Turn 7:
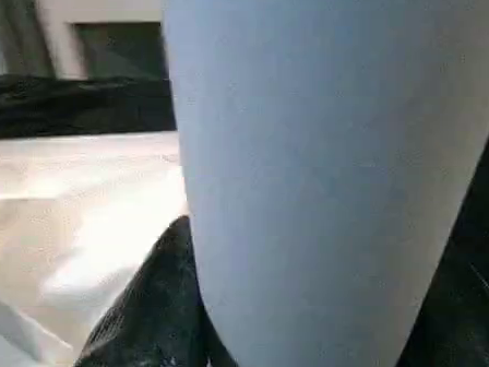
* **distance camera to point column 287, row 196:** 2.0 inches.
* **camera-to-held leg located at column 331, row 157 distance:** 1.9 inches.
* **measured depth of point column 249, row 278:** 2.3 inches.
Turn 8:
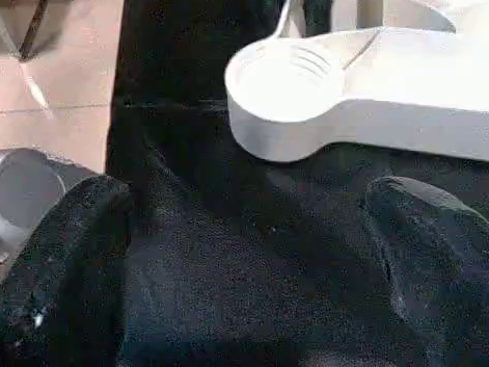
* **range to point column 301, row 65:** 7.6 inches.
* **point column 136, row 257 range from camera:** 7.0 inches.
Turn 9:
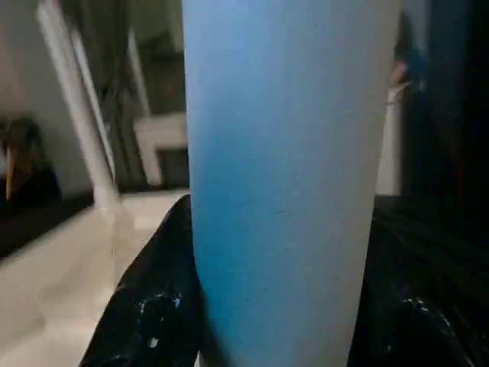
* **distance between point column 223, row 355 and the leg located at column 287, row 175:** 2.0 inches.
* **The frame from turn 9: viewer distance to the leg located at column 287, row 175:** 2.3 inches.
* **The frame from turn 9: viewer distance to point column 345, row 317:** 2.8 inches.
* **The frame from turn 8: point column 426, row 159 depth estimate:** 8.3 inches.
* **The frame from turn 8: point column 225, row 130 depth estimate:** 8.6 inches.
